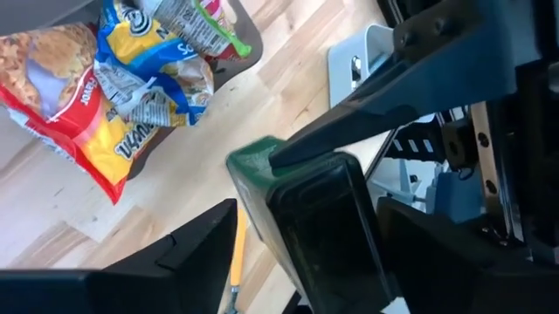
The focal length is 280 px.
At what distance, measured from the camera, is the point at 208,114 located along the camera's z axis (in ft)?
1.100

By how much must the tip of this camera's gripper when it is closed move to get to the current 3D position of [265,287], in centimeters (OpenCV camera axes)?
(-3.4, 16.2, 29.0)

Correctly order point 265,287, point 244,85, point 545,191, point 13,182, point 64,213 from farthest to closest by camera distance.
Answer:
point 265,287 → point 244,85 → point 64,213 → point 13,182 → point 545,191

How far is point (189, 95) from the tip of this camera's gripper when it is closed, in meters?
0.162

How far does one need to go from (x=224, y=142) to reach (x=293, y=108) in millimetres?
118

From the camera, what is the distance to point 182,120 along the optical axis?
24.3cm

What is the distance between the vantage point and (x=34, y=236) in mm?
250

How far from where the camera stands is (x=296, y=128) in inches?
16.28

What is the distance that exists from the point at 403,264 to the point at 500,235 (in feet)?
0.169

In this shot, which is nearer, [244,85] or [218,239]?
[218,239]

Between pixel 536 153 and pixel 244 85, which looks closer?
pixel 536 153

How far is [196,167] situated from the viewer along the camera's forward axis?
332mm

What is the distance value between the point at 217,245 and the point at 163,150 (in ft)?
0.834

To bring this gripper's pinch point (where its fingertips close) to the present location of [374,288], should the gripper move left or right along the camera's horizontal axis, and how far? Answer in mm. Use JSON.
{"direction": "right", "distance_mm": 20}

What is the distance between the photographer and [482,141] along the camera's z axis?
103 mm

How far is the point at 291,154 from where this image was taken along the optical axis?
9.2 cm

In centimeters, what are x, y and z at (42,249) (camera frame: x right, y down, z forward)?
(-21.8, 8.1, 25.4)

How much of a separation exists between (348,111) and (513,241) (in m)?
0.081

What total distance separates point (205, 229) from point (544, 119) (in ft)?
0.342

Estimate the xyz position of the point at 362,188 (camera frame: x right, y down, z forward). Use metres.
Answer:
(0.025, 0.009, 0.088)

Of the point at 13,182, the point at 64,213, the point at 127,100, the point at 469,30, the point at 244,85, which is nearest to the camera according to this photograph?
the point at 469,30

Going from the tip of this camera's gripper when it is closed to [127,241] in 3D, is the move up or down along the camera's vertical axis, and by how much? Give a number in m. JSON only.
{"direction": "down", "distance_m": 0.066}

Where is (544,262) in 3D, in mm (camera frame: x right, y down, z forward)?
(91, 36, 98)

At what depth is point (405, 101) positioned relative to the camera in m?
0.081

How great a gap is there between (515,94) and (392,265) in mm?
66

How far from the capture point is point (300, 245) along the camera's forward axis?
8.7cm

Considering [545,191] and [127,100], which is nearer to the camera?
[545,191]
